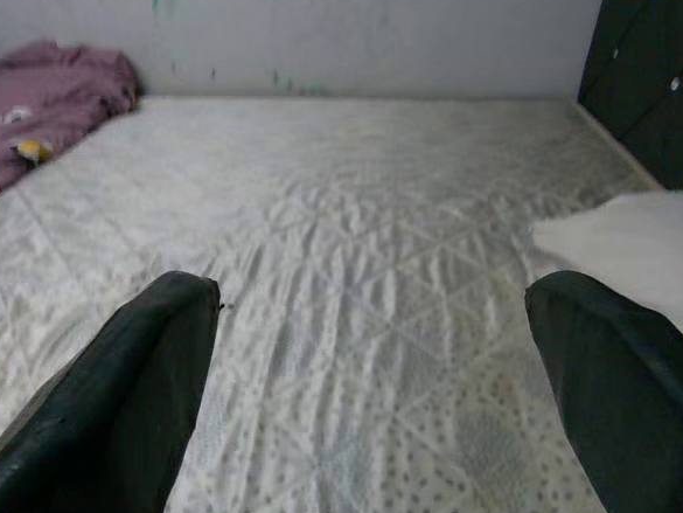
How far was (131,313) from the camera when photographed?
0.07 m

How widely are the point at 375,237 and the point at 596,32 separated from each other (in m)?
0.87

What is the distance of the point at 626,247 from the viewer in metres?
0.51

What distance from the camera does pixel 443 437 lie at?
47.1 centimetres

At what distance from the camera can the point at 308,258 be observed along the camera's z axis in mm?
718

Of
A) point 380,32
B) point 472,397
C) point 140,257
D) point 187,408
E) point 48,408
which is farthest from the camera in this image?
point 380,32

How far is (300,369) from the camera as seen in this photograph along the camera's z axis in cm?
54.4

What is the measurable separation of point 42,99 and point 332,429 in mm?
1203

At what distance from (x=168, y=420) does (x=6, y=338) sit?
0.66 m

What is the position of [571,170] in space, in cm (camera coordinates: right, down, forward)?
(45.6, -17.1, 94.3)

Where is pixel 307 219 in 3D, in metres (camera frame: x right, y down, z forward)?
(-0.058, -0.063, 0.813)

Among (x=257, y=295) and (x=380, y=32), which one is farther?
(x=380, y=32)

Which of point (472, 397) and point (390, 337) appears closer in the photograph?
point (472, 397)

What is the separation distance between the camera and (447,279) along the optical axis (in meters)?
0.68

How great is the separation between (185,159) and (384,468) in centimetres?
80.3

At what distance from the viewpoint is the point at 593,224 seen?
576 mm

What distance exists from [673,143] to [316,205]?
2.108ft

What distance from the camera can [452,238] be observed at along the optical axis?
75.7 cm

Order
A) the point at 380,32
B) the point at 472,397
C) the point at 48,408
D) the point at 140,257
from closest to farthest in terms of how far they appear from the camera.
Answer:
the point at 48,408 < the point at 472,397 < the point at 140,257 < the point at 380,32

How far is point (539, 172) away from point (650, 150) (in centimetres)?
20.7

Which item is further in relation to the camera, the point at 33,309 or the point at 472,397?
the point at 33,309

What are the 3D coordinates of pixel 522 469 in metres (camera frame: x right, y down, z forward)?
(0.171, 0.200, 0.446)

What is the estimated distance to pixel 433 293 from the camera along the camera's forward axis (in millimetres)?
650
